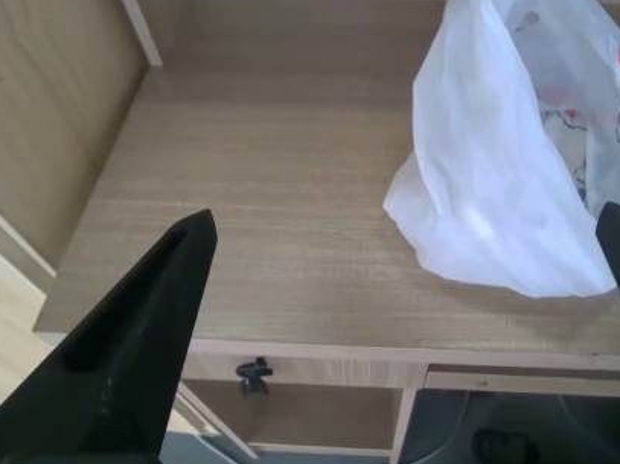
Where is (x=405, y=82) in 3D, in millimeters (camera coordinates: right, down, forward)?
(103, -160, 543)

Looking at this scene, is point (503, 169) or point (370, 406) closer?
point (503, 169)

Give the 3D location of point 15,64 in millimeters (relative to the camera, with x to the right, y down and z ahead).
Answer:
(-228, -130, 420)

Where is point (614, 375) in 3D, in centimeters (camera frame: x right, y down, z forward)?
(26.3, 12.4, 41.4)

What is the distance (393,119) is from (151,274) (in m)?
0.440

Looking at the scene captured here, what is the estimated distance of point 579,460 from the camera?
3.044ft

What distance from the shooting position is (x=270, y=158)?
489mm

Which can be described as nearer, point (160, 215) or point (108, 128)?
point (160, 215)

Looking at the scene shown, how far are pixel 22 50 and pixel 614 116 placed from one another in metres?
0.510

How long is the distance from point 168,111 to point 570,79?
40.6cm

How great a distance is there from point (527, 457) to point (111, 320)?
1051 mm

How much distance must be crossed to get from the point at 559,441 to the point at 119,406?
1084 millimetres

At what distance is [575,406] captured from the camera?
0.981 metres

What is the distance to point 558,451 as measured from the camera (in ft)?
3.086

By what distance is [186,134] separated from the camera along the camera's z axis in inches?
20.33

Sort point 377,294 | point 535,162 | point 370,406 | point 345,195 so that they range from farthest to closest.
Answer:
point 370,406
point 345,195
point 377,294
point 535,162

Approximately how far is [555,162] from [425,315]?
0.146 metres

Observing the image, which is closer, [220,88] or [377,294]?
[377,294]

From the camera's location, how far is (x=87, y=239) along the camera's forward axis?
45.0 cm

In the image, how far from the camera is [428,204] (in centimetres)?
37.4

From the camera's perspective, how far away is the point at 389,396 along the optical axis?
3.027ft

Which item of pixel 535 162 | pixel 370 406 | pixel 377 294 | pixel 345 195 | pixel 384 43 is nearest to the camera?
pixel 535 162

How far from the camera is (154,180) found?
19.02 inches
